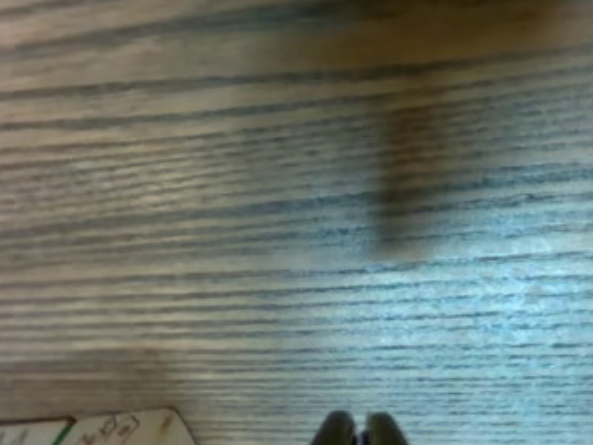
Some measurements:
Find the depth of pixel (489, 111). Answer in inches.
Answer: 3.7 inches
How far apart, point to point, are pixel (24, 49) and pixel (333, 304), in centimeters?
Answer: 7.5 centimeters
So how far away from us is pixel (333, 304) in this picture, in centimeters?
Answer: 12.1 centimeters
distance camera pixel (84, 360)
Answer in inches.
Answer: 5.8 inches
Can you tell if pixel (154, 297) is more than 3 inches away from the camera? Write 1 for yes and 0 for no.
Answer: 1
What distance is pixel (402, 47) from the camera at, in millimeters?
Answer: 94 millimeters
